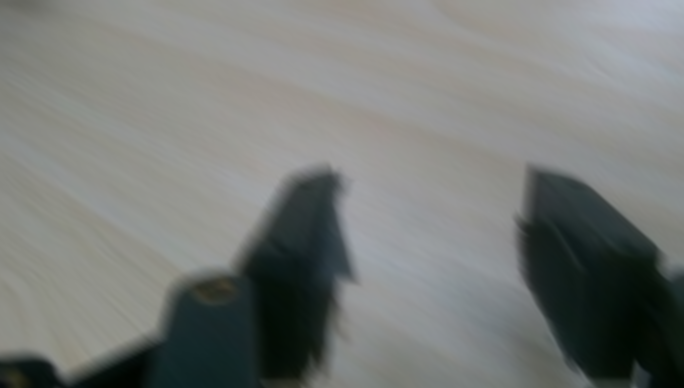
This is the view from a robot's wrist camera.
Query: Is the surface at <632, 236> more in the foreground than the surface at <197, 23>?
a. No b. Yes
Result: b. Yes
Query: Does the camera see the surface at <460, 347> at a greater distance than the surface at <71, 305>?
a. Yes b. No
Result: b. No
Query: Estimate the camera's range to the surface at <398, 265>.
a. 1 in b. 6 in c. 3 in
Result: b. 6 in
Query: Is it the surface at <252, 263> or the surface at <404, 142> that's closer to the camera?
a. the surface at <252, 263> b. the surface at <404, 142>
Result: a. the surface at <252, 263>
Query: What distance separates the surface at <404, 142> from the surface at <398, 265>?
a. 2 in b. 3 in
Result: a. 2 in
